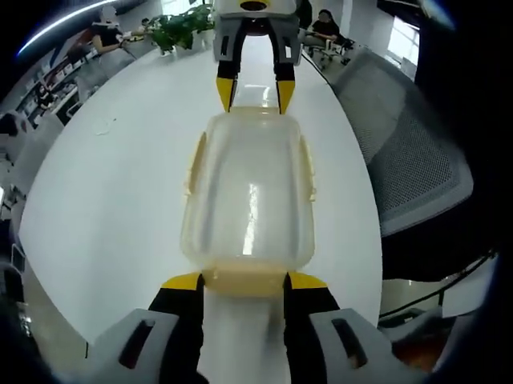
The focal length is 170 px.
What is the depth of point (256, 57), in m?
0.49
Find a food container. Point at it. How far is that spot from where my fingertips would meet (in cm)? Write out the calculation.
Where the fingertips would meet: at (247, 259), depth: about 12.4 cm
Food container: at (248, 226), depth: about 18.6 cm
Ahead = object depth - fingertip depth = 18.6 - 12.4 = 6.2 cm
Right of the fingertips: about 0.0 cm
Down from the fingertips: about -1.5 cm
Straight-line distance = sqrt(ahead^2 + right^2 + down^2) = sqrt(6.2^2 + 0.0^2 + (-1.5)^2) = 6.4 cm
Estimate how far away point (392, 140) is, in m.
0.22
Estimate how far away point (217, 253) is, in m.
0.17
